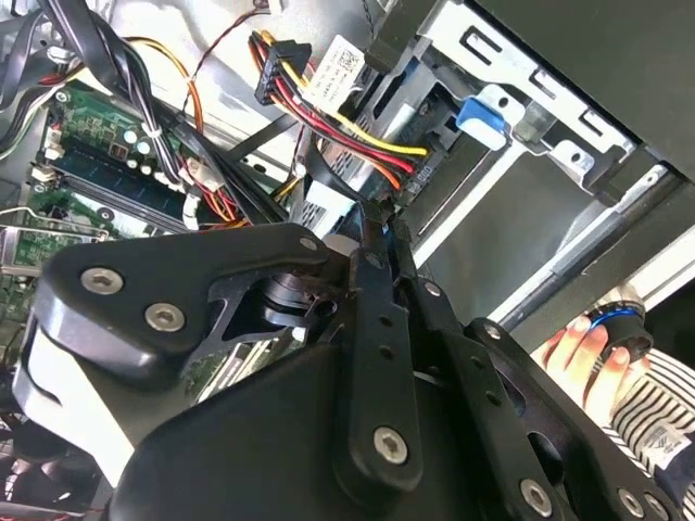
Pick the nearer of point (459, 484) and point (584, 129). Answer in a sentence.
It looks like point (459, 484) is nearer.
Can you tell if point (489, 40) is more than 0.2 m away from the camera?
no
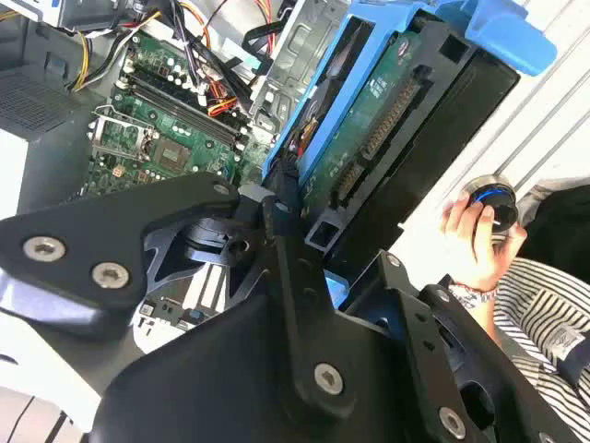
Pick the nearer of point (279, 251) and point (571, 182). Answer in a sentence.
It looks like point (279, 251) is nearer.
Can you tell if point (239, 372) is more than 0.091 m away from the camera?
no
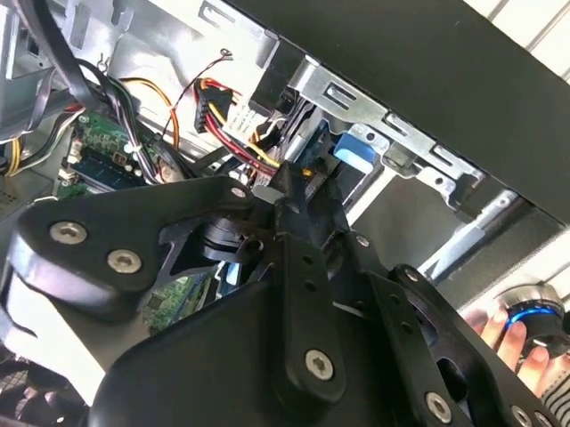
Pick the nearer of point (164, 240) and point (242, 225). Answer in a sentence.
It looks like point (164, 240) is nearer.
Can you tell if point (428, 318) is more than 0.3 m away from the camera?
no
